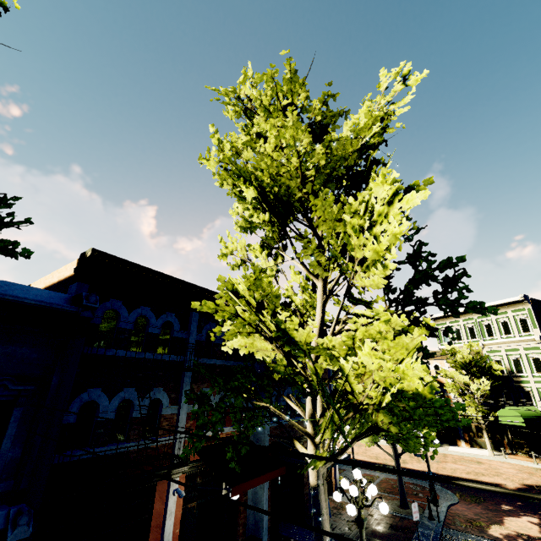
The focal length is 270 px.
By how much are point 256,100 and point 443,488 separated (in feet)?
79.0

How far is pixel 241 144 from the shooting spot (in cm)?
822

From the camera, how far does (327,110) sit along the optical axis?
852 centimetres

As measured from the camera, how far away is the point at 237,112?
32.7 feet

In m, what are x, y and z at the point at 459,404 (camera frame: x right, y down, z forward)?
(4.04, 2.86, 5.78)

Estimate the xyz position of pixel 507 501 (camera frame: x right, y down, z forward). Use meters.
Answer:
(13.61, 13.27, 15.52)

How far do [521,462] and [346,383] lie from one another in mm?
28967

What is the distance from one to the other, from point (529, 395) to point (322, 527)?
101 ft

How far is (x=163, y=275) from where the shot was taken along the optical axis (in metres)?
9.45

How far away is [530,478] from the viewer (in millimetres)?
19500

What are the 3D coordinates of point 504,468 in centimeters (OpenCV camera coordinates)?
(1881, 1595, 2177)

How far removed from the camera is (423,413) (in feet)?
19.9

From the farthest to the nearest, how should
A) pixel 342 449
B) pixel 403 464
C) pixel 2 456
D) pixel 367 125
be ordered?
pixel 403 464 → pixel 367 125 → pixel 342 449 → pixel 2 456

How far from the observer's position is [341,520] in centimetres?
1276

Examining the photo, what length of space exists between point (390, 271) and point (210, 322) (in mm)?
7747

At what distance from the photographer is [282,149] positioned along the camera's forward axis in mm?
8430

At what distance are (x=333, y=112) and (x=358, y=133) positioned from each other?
5.03 feet

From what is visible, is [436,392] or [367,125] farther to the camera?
[436,392]

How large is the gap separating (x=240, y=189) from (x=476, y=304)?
7.05 meters

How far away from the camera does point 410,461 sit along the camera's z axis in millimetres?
23062

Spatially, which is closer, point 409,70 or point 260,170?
point 260,170

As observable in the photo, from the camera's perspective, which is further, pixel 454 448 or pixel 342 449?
pixel 454 448

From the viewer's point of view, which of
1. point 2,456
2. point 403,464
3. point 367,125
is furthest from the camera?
point 403,464
